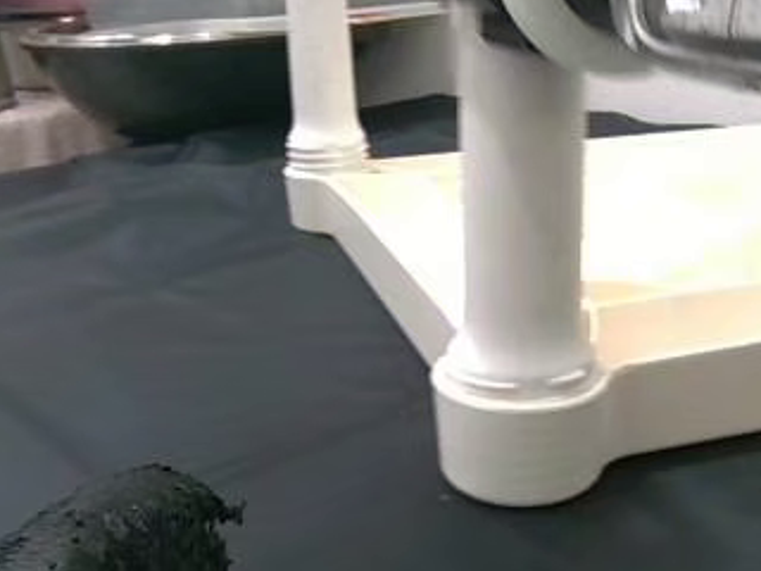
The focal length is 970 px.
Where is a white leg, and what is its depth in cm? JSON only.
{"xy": [519, 384], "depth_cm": 24.7}
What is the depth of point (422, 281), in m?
0.335
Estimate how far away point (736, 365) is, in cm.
27.1
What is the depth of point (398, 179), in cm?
46.8
